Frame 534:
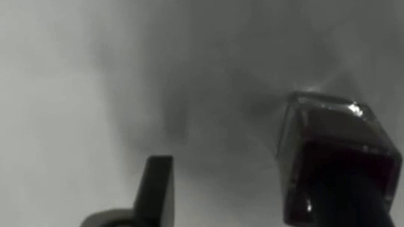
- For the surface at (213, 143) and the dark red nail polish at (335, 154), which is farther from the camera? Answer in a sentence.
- Looking at the surface at (213, 143) and the dark red nail polish at (335, 154), the one further back is the surface at (213, 143).
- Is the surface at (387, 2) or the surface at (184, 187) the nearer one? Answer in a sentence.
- Comparing the surface at (387, 2) with the surface at (184, 187), the nearer to the camera is the surface at (387, 2).
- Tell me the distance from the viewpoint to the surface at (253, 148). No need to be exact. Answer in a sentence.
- Along the camera's viewing axis, the surface at (253, 148) is 19 cm out.
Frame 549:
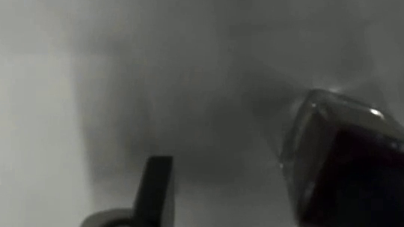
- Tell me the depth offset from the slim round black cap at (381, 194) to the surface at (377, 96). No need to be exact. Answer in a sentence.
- Compared with the slim round black cap at (381, 194), the surface at (377, 96) is farther from the lens by 4 cm.
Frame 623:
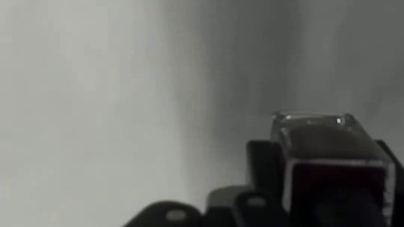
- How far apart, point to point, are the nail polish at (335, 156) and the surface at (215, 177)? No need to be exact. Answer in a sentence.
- The vector from the nail polish at (335, 156) to the surface at (215, 177) has a length of 9 cm.
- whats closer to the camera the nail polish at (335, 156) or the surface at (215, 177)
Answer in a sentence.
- For the nail polish at (335, 156) versus the surface at (215, 177), closer to the camera is the nail polish at (335, 156).
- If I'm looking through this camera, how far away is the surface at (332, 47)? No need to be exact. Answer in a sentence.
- The estimated depth of the surface at (332, 47) from the camera is 20 cm.
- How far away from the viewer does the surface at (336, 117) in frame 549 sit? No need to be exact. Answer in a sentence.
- Measured from the camera, the surface at (336, 117) in frame 549 is 14 cm away.
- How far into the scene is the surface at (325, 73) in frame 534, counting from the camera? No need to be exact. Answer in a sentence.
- The camera sees the surface at (325, 73) in frame 534 at a depth of 18 cm.
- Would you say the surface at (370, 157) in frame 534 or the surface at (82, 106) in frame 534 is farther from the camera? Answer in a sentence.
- Out of the surface at (370, 157) in frame 534 and the surface at (82, 106) in frame 534, the one further from the camera is the surface at (82, 106) in frame 534.
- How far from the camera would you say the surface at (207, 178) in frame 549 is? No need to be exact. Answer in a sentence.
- The camera's distance to the surface at (207, 178) in frame 549 comes out to 17 cm.
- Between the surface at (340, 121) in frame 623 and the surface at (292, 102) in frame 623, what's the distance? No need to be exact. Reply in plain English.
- Straight-line distance, the surface at (340, 121) in frame 623 to the surface at (292, 102) in frame 623: 4 cm.
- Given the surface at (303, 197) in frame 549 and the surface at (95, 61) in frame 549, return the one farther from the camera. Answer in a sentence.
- Of the surface at (303, 197) in frame 549 and the surface at (95, 61) in frame 549, the one farther from the camera is the surface at (95, 61) in frame 549.
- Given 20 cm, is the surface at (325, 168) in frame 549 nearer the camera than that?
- yes
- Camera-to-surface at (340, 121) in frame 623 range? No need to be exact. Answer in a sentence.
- The camera's distance to the surface at (340, 121) in frame 623 comes out to 16 cm.
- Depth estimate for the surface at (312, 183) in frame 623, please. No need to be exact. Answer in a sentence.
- From the lens, the surface at (312, 183) in frame 623 is about 13 cm away.
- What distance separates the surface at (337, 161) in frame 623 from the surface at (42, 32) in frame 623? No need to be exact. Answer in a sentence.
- The surface at (337, 161) in frame 623 and the surface at (42, 32) in frame 623 are 13 cm apart.
